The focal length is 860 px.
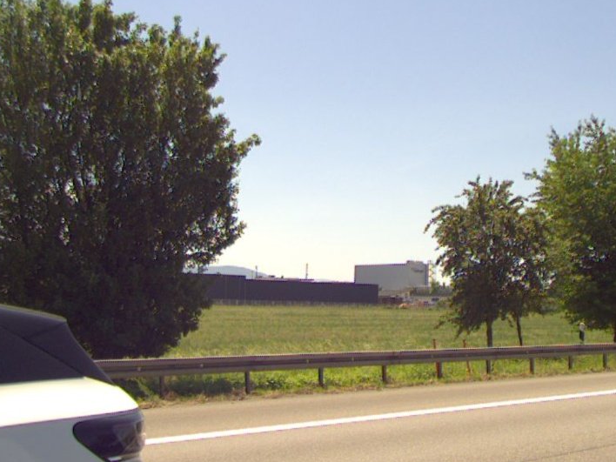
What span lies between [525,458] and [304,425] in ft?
11.4

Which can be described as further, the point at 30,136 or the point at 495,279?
the point at 495,279

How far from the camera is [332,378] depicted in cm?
2050

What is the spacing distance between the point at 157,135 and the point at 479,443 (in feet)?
42.9

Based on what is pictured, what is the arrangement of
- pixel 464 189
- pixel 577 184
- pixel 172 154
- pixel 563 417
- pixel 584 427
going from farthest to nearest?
pixel 577 184 > pixel 464 189 > pixel 172 154 > pixel 563 417 > pixel 584 427

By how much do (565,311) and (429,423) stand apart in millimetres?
29959

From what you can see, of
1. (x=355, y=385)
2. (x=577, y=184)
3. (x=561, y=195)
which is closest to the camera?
(x=355, y=385)

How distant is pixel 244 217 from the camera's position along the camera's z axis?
899 inches

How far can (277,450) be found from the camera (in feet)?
30.1

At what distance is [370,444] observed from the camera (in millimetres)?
9835

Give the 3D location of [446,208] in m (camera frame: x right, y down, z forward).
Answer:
(5.40, -0.81, 34.41)

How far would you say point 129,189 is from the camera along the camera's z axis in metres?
19.5

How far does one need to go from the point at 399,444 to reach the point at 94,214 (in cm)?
1112

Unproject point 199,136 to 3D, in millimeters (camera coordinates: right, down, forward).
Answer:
(-2559, -2110, 20440)

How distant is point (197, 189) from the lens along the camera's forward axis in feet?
68.3

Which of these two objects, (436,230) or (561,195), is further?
(561,195)

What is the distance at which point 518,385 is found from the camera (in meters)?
18.0

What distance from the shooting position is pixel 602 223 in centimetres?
3748

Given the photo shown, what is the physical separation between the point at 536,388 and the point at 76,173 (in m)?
10.9

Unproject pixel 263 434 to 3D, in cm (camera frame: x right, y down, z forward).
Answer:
(-56, 243, 1049)

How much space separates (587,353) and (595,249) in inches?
361

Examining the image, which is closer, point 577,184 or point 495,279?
point 495,279

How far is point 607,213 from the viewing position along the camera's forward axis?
37.1 m
